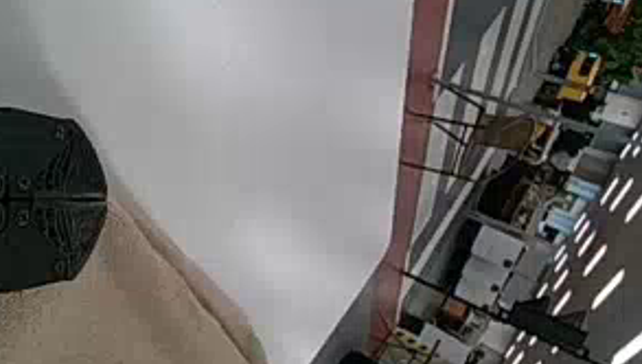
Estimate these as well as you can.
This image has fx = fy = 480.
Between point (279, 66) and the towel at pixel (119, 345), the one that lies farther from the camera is point (279, 66).
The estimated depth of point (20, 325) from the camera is 22 cm.
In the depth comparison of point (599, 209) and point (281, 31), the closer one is point (281, 31).
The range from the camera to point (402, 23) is 53 cm.
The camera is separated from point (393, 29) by 51 cm.
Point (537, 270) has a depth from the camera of 863 cm.
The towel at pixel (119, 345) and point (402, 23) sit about 42 cm from each other.
